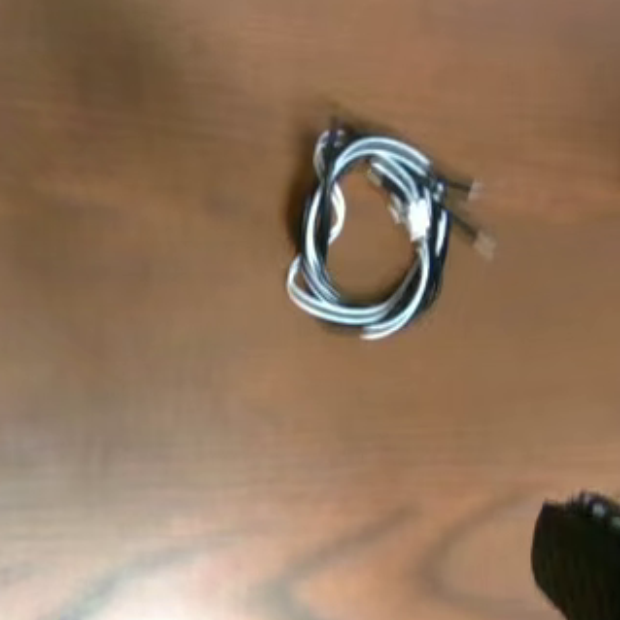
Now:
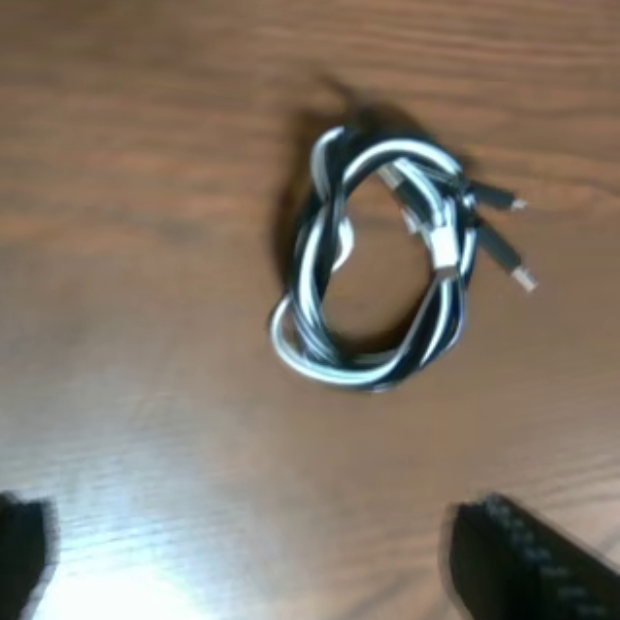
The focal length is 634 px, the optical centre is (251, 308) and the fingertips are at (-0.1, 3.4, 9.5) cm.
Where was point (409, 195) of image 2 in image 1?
[390, 191]
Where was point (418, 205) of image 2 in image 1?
[397, 194]
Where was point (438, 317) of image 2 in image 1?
[420, 280]
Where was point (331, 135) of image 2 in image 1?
[327, 134]
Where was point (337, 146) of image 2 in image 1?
[333, 143]
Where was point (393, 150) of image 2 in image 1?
[373, 145]
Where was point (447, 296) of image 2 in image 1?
[427, 264]
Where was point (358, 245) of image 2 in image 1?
[352, 222]
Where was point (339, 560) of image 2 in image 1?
[347, 484]
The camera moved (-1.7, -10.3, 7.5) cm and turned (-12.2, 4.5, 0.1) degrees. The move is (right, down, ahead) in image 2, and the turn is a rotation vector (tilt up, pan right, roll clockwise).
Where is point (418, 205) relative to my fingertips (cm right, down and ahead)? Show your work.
Match in image 1: (397, 194)
Lens distortion: small
Corrected for the turn = (397, 194) rotated by (12.2, -4.5, -0.1) degrees = (352, 49)
Disparity in y = 49 - 205 = -156 px
Pixels from centre = 49 - 308 = -259 px
Depth = (focal length × move down - pixels from centre × move ahead) / disparity = (634 × (-10.3) - (-259) × 7.5) / (-156) = (-6530.2 - (-1942.5)) / (-156) = -4587.7 / (-156) = 29.4 cm
Right of the camera = (x - centre x) × depth / focal length = (418 - 251) × 29.4 / 634 = 7.7 cm
Down from the camera = (y - centre y) × depth / focal length = (205 - 308) × 29.4 / 634 = -4.8 cm
From the fingertips = (right, down, depth) - fingertips = (7.7, -4.8, 29.4) - (-0.1, 3.4, 9.5) = (7.8, -8.2, 19.9) cm
If I closed now, would that point be between the fingertips? no
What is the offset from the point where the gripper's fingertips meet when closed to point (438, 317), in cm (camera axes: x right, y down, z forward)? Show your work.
Match in image 1: (420, 280)
Lens distortion: small
Corrected for the turn = (420, 280) rotated by (12.2, -4.5, -0.1) degrees = (372, 143)
Disparity in y = 143 - 317 = -174 px
Pixels from centre = 143 - 308 = -165 px
Depth = (focal length × move down - pixels from centre × move ahead) / disparity = (634 × (-10.3) - (-165) × 7.5) / (-174) = (-6530.2 - (-1237.5)) / (-174) = -5292.7 / (-174) = 30.4 cm
Right of the camera = (x - centre x) × depth / focal length = (438 - 251) × 30.4 / 634 = 9.0 cm
Down from the camera = (y - centre y) × depth / focal length = (317 - 308) × 30.4 / 634 = 0.4 cm
From the fingertips = (right, down, depth) - fingertips = (9.0, 0.4, 30.4) - (-0.1, 3.4, 9.5) = (9.1, -3.0, 20.9) cm
If I closed now, would that point be between the fingertips? no
